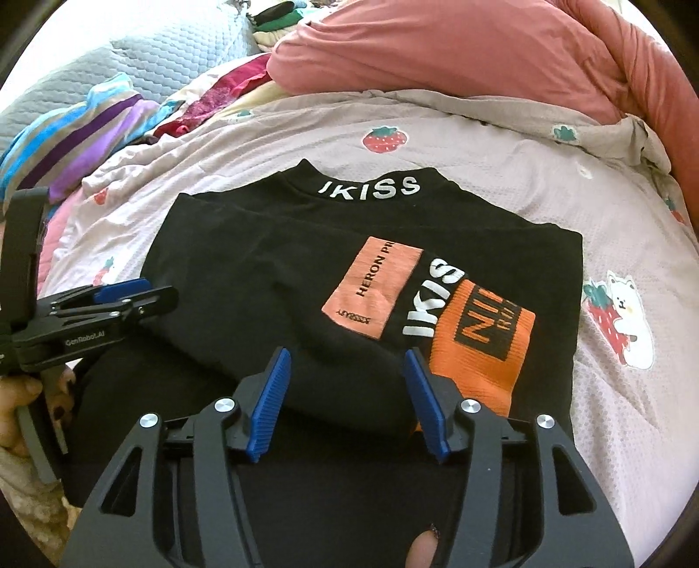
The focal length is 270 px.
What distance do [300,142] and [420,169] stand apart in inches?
7.45

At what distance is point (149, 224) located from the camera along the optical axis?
303mm

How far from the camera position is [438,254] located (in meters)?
0.179

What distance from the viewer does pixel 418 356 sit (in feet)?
0.355

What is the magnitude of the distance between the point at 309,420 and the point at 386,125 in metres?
0.363

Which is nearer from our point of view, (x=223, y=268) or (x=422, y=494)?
(x=422, y=494)

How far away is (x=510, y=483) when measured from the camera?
0.286 feet

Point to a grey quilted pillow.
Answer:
(175,53)

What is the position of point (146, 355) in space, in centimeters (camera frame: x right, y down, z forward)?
(-16.0, 5.4, 16.4)

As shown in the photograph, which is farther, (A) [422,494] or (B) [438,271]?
(B) [438,271]

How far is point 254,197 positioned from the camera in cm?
25.8

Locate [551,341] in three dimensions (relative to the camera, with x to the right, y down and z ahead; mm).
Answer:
(123, 33, 125)

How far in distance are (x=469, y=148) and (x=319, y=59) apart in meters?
0.328

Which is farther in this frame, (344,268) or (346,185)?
(346,185)

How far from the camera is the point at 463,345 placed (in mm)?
128

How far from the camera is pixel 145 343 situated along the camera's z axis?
170 millimetres

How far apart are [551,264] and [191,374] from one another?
26.4 cm

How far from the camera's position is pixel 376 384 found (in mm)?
124
